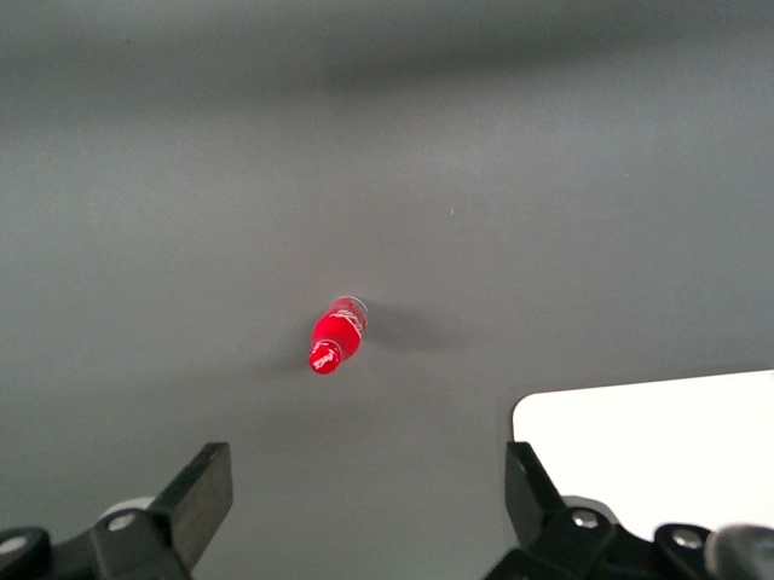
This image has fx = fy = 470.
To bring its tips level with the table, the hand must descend 0.44m.
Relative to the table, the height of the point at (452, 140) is 0.00m.
